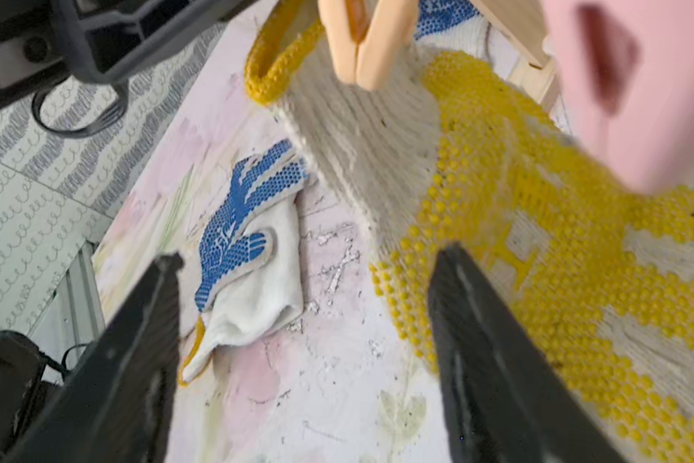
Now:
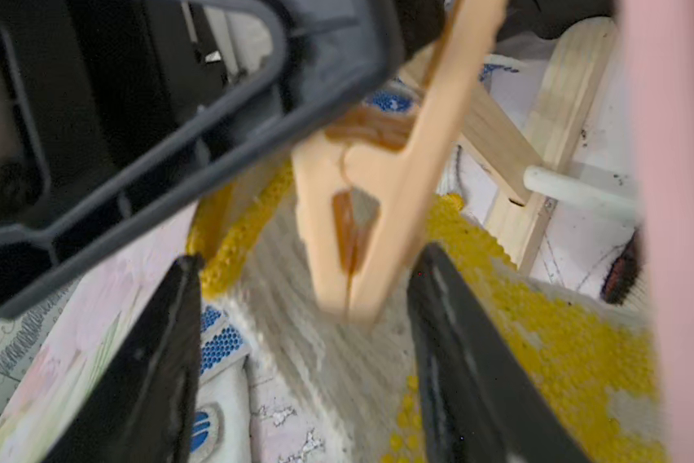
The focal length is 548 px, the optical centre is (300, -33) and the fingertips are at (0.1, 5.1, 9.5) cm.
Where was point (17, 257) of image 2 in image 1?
[116, 39]
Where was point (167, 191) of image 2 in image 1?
out of view
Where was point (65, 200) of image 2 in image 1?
out of view
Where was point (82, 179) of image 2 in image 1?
out of view
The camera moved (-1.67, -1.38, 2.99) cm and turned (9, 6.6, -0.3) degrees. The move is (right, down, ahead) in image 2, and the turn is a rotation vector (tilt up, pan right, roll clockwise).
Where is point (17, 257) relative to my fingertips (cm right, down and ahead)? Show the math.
Same point in image 1: (116, 39)
Lens distortion: small, but non-square pixels can throw off triangulation
Depth by eye ≈ 9.2 cm
Right of the camera ≈ -4.7 cm
Down from the camera ≈ 4.5 cm
Offset = (right, down, depth) − fingertips = (-4.7, 4.5, 9.2) − (0.1, 5.1, 9.5) = (-4.8, -0.6, -0.3) cm
Would closing now pinch that exact spot? maybe
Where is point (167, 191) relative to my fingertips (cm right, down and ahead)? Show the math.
Same point in image 1: out of view, so can't triangulate
Depth by eye ≈ 8.4 cm
Right of the camera ≈ -2.0 cm
Down from the camera ≈ 3.2 cm
Offset = (right, down, depth) − fingertips = (-2.0, 3.2, 8.4) − (0.1, 5.1, 9.5) = (-2.1, -1.9, -1.1) cm
Would closing now pinch that exact spot? no
